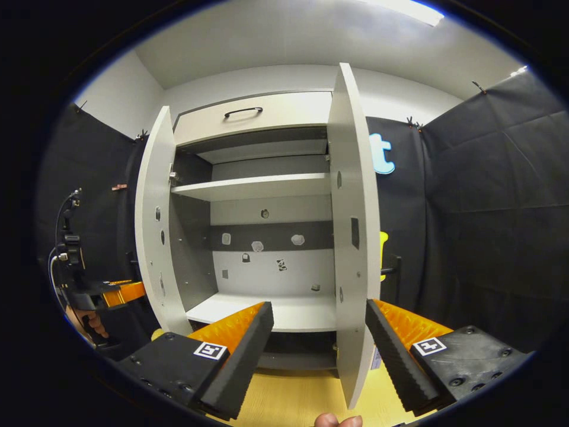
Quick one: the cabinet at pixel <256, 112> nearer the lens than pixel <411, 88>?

yes

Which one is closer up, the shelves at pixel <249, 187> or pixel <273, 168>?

the shelves at pixel <249, 187>

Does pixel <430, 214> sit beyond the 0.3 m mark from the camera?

yes

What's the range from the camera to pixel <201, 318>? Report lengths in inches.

18.3 in

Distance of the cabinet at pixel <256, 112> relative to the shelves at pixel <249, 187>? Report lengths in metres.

0.247 m

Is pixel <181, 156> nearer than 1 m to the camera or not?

yes

